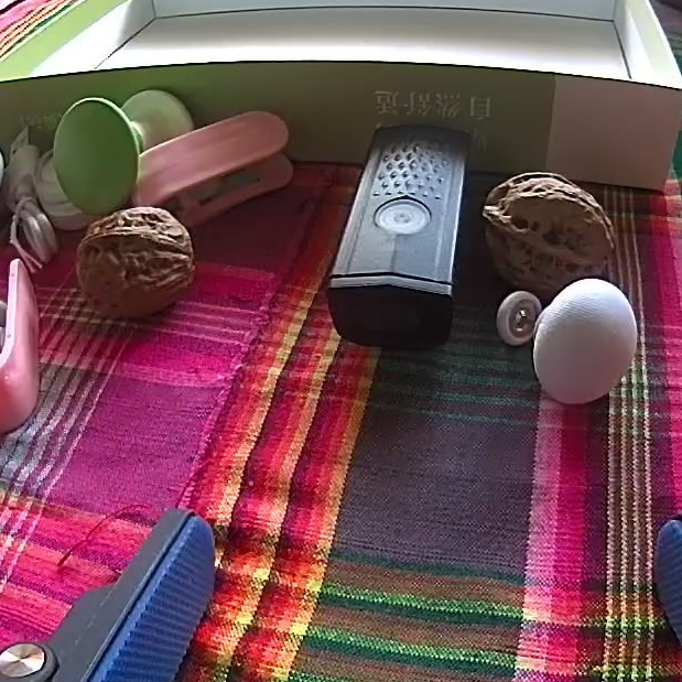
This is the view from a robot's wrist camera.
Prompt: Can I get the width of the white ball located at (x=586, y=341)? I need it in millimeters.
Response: 21 mm, roughly.

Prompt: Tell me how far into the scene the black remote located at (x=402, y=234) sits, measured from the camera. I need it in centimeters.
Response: The camera is 14.7 cm from the black remote located at (x=402, y=234).

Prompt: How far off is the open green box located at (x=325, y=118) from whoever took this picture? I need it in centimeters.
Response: Roughly 18.9 cm from the viewpoint.

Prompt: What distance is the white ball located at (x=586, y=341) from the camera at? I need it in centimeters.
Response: The camera is 12.8 cm from the white ball located at (x=586, y=341).

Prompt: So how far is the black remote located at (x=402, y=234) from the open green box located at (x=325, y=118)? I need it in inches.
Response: About 2.5 in, straight-line.

